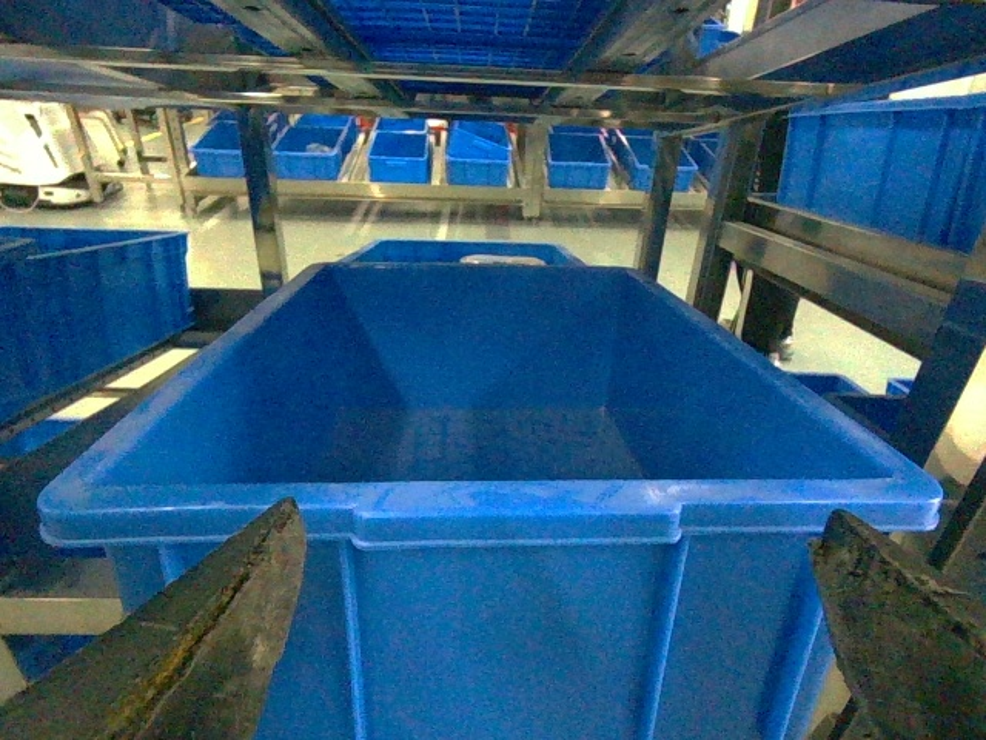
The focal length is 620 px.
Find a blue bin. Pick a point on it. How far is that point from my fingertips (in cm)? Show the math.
Where the fingertips would meet: pixel (559, 520), depth ≈ 10.1 cm
Blue bin: pixel (493, 511), depth ≈ 22.2 cm
Forward = object depth − fingertip depth = 22.2 − 10.1 = 12.1 cm
Right of the fingertips ≈ -1.3 cm
Down from the fingertips ≈ 2.4 cm
Distance = √(forward² + right² + down²) = √(12.1² + (-1.3)² + 2.4²) = 12.4 cm
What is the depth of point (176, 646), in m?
0.066
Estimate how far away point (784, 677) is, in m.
0.281
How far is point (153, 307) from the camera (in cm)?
96.6
